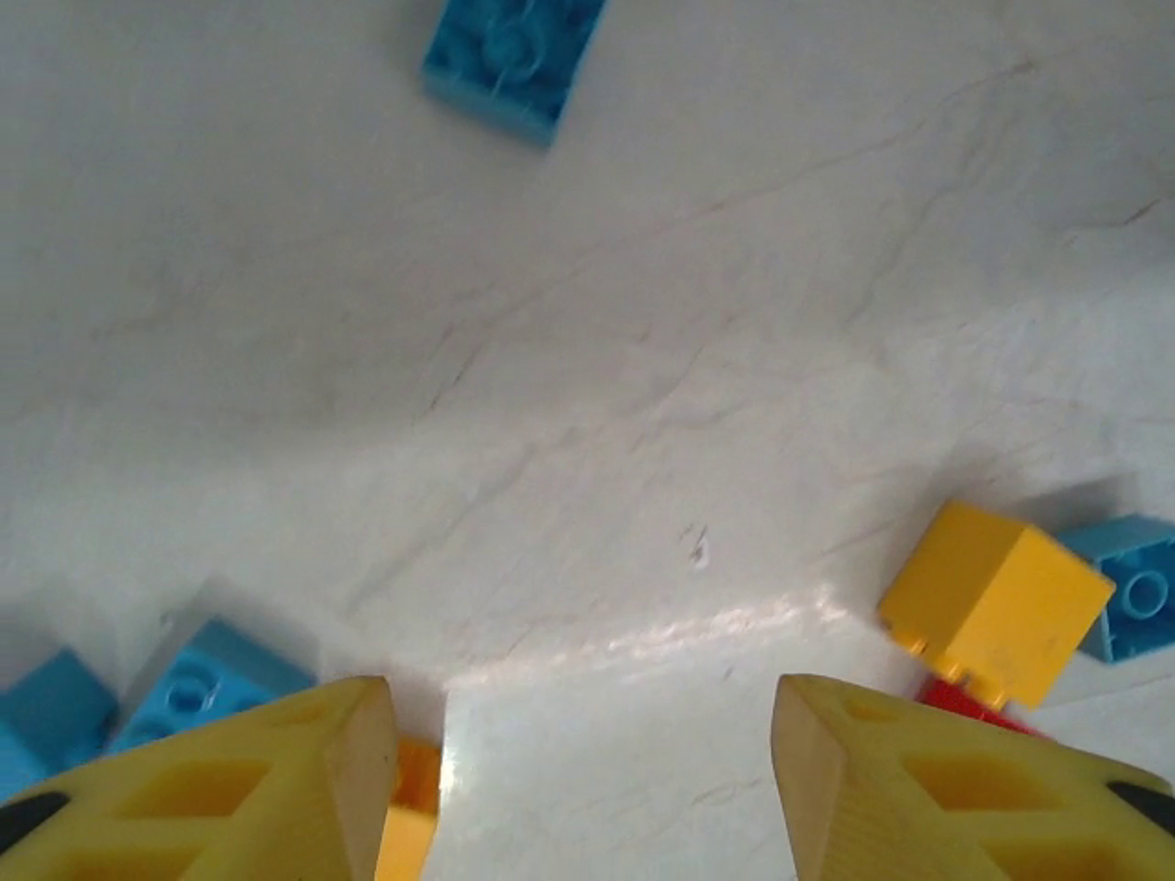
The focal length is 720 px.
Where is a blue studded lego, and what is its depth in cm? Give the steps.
Location: (1128, 549)
Edge pixels: (1113, 519), (1140, 654)
Size in pixels = √((1140 − 1113)² + (654 − 519)²) = 138 px
Real size ≈ 3.7 cm
Distance from the camera = focal length × real size ÷ size in pixels = 720 × 3.7 ÷ 138 = 19.3 cm
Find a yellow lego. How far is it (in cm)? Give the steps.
Location: (988, 601)
Edge pixels: (943, 679), (1039, 531)
Size in pixels = √((1039 − 943)² + (679 − 531)²) = 176 px
Real size ≈ 4.4 cm
Distance from the camera = focal length × real size ÷ size in pixels = 720 × 4.4 ÷ 176 = 18.0 cm
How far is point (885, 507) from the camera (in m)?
0.203
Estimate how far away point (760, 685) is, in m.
0.204
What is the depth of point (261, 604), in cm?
18.1
